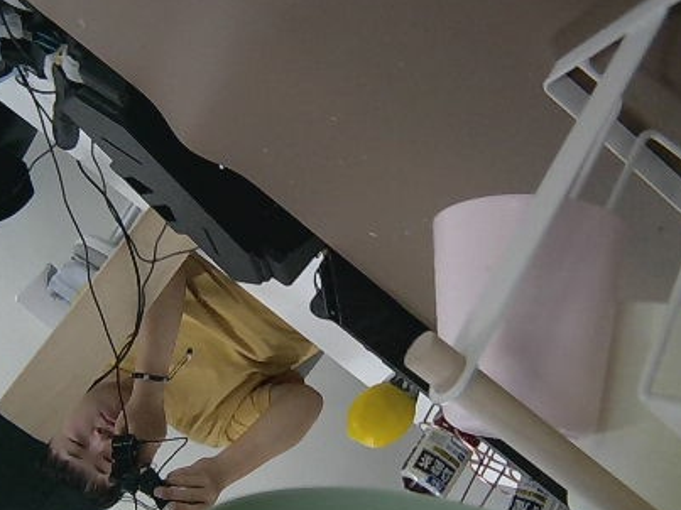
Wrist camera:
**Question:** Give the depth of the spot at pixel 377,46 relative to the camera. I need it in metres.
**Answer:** It's roughly 0.363 m from the lens.

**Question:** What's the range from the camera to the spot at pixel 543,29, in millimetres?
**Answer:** The spot at pixel 543,29 sits about 290 mm away.

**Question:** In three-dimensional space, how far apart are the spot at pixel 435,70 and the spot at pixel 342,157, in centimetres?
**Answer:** The distance is about 16.4 cm.

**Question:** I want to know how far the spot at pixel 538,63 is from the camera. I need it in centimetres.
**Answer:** That's 30.9 cm.

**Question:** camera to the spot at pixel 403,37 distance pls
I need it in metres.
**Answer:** Looks like 0.346 m.

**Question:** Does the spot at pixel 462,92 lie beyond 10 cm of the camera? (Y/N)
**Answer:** Y

